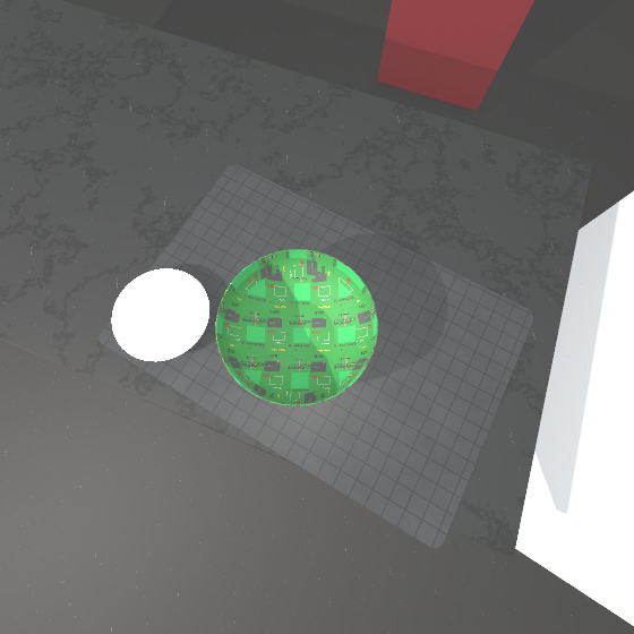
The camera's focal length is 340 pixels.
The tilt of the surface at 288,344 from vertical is 90°.
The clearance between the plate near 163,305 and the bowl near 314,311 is 4 centimetres.
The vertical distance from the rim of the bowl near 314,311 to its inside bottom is 7 centimetres.
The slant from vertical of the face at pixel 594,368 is 0°.
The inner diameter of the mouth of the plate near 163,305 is 15 centimetres.
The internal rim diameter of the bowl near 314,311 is 23 centimetres.
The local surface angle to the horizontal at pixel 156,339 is 1°.
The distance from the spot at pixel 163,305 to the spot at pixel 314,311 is 25 centimetres.
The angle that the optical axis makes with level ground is 74°.
